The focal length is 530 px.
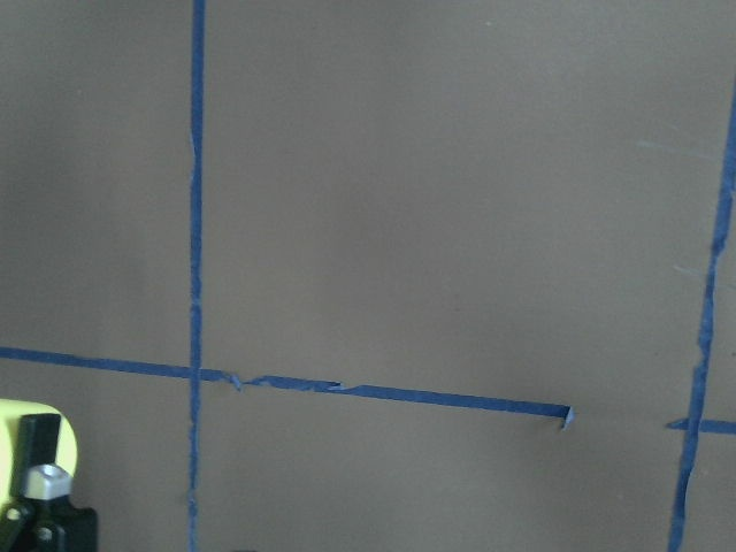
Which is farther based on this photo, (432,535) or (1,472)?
(432,535)

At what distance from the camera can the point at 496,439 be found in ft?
1.384

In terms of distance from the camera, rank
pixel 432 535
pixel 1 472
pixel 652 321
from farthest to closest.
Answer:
pixel 432 535 > pixel 652 321 > pixel 1 472

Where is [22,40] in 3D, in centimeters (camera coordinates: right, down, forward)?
(-28.5, -19.2, 43.4)

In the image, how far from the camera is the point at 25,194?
0.448 meters

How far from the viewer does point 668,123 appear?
1.255ft

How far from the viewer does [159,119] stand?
1.403ft

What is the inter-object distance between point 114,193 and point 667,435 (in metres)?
0.479

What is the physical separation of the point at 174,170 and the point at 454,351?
26.8cm

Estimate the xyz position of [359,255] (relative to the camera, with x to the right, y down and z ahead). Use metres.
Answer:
(-0.008, -0.015, 0.420)

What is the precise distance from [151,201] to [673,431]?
0.449m

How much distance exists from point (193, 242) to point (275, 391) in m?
0.140

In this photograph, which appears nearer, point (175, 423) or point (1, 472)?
point (1, 472)

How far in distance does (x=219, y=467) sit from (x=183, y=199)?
0.747 feet

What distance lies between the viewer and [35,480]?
0.250m

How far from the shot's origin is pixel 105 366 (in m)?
0.456

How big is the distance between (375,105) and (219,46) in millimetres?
132

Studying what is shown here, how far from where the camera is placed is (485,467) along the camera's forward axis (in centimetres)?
42.5

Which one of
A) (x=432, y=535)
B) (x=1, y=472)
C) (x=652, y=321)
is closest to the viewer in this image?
(x=1, y=472)

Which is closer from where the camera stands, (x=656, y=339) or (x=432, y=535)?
(x=656, y=339)

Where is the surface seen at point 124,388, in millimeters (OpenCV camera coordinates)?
(-210, 98, 456)

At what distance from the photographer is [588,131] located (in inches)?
15.34

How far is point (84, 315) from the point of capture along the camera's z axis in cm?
45.3
